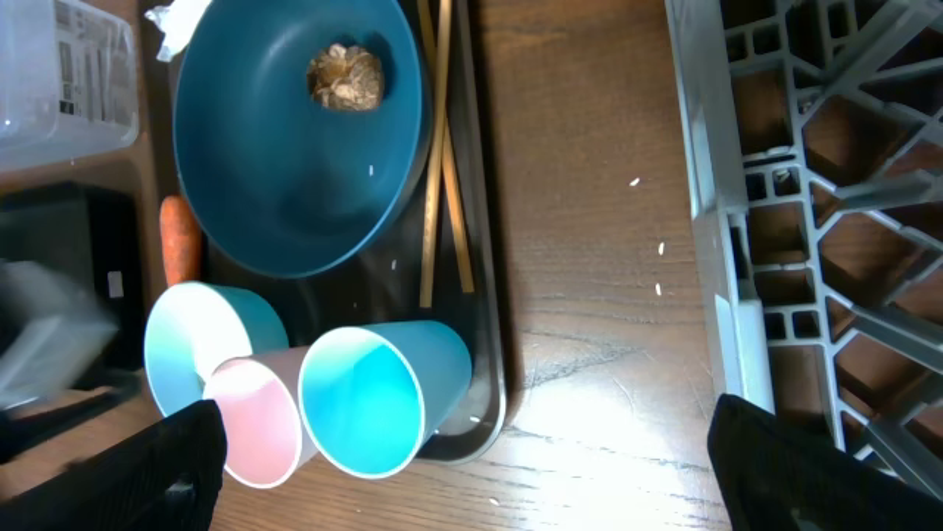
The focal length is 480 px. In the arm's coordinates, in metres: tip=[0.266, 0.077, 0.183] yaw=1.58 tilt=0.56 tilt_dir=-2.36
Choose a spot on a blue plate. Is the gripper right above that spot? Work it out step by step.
Blue plate: pixel (299, 171)
Spot straight below the gripper: (606, 312)
Offset right in the image: about -0.218 m
Offset up in the image: about 0.092 m
Image right, in the arm's axes = (cos(yaw), sin(yaw)) = (cos(1.58), sin(1.58)) = (-0.009, 1.000)
Image up, in the arm's axes = (-sin(yaw), cos(yaw)) = (-1.000, -0.009)
Move = offset right * image right + offset up * image up = -0.218 * (-0.009, 1.000) + 0.092 * (-1.000, -0.009) = (-0.090, -0.219) m
Goal = tip + move = (0.266, 0.077) + (-0.090, -0.219) = (0.176, -0.142) m
Length of the move = sqrt((-0.090)^2 + (-0.219)^2) = 0.237 m
Lined up (within 0.02 m)? 0.237 >= 0.02, so no
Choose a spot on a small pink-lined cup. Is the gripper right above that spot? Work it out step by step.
Small pink-lined cup: pixel (251, 388)
Spot straight below the gripper: (606, 312)
Offset right in the image: about -0.203 m
Offset up in the image: about -0.050 m
Image right, in the arm's axes = (cos(yaw), sin(yaw)) = (cos(1.58), sin(1.58)) = (-0.009, 1.000)
Image up, in the arm's axes = (-sin(yaw), cos(yaw)) = (-1.000, -0.009)
Move = offset right * image right + offset up * image up = -0.203 * (-0.009, 1.000) + (-0.050) * (-1.000, -0.009) = (0.052, -0.203) m
Goal = tip + move = (0.266, 0.077) + (0.052, -0.203) = (0.318, -0.126) m
Length of the move = sqrt(0.052^2 + (-0.203)^2) = 0.210 m
Lined up (within 0.02 m)? 0.210 >= 0.02, so no
